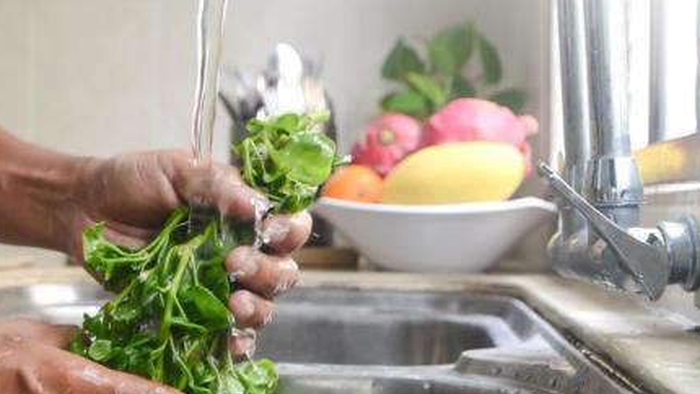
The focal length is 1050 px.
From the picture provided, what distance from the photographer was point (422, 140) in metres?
1.65

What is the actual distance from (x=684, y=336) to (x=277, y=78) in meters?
0.55

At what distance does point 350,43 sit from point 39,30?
63 centimetres

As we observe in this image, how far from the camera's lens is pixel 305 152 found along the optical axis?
0.66 m

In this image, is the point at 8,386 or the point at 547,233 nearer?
the point at 8,386

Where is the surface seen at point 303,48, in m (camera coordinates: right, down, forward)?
(-0.09, -0.28, 1.95)

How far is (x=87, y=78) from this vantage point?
2.03 metres

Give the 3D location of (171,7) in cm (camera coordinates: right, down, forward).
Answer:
(-35, -37, 201)

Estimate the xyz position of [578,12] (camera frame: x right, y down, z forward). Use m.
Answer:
(0.17, -0.14, 0.82)

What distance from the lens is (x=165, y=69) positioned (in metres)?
2.01

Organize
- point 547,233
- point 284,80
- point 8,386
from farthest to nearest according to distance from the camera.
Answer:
point 547,233 → point 284,80 → point 8,386

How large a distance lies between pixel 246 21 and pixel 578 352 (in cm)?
132

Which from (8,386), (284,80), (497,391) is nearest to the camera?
(8,386)

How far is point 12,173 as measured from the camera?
926 mm

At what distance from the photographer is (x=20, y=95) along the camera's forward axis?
204 cm

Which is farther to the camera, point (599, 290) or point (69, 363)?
point (599, 290)

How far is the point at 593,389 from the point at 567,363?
98 millimetres

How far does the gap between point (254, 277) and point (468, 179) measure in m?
0.85

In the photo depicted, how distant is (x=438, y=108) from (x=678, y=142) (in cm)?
92

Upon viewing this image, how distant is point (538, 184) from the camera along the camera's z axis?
5.52ft

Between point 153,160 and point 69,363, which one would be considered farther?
point 153,160

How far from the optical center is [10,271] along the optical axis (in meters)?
1.29

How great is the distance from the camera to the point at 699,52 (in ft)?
2.95
